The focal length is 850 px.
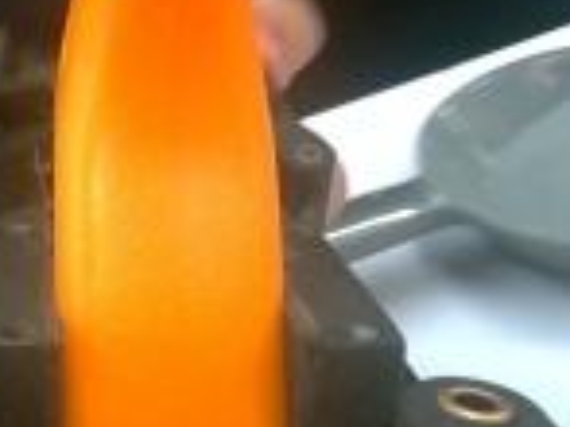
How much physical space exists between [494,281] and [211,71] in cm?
28.9

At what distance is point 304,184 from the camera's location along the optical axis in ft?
0.546

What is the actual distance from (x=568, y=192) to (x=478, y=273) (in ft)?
0.189

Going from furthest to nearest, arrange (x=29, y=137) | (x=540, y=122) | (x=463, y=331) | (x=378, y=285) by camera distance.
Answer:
1. (x=540, y=122)
2. (x=378, y=285)
3. (x=463, y=331)
4. (x=29, y=137)

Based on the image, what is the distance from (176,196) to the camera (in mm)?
79

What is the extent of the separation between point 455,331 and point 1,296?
27.5 centimetres

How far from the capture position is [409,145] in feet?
1.481

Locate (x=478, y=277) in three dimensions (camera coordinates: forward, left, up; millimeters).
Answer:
(361, -74, -26)

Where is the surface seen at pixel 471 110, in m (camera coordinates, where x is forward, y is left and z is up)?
(0.419, -0.080, 0.046)

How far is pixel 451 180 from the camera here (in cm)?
37.3

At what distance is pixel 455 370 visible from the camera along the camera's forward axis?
32.3cm

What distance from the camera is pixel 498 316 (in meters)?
0.339

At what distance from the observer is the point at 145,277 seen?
0.076 meters

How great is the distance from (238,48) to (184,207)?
0.72 inches

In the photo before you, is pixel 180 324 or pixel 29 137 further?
pixel 29 137

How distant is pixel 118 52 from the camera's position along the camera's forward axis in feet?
0.269

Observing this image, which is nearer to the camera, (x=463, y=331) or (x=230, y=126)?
(x=230, y=126)
